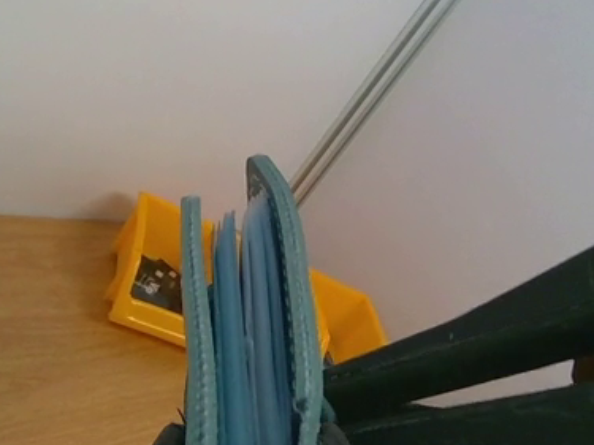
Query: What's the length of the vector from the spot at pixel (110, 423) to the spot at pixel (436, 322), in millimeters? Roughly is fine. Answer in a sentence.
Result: As the crow flies, the spot at pixel (110, 423) to the spot at pixel (436, 322) is 483 mm.
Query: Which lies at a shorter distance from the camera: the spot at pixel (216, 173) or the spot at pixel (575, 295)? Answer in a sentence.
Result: In the depth comparison of the spot at pixel (216, 173) and the spot at pixel (575, 295), the closer one is the spot at pixel (575, 295).
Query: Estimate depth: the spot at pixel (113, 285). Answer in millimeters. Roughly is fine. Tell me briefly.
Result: The spot at pixel (113, 285) sits 643 mm from the camera.
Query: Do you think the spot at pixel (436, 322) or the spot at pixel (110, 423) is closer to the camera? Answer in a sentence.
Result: Between the spot at pixel (110, 423) and the spot at pixel (436, 322), the nearer to the camera turns out to be the spot at pixel (110, 423).
